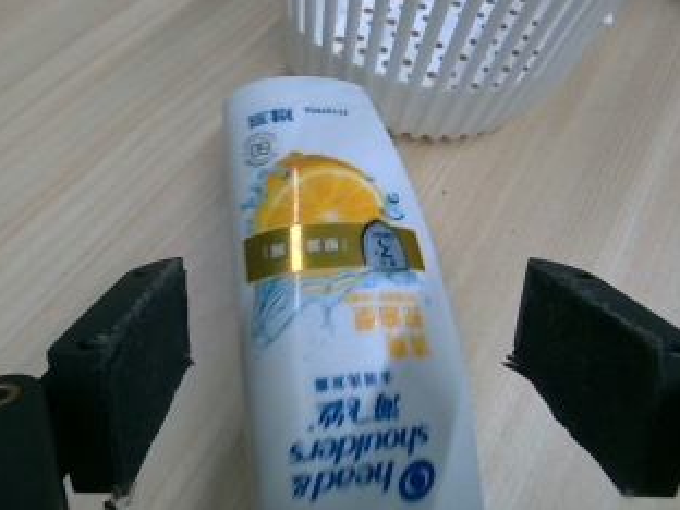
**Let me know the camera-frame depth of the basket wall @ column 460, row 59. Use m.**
0.148m.

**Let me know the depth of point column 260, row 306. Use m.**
0.118m.

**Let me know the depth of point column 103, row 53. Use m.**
0.189m.

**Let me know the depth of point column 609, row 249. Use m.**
0.175m.

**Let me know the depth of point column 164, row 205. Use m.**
0.163m.

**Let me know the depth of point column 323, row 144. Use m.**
0.139m.

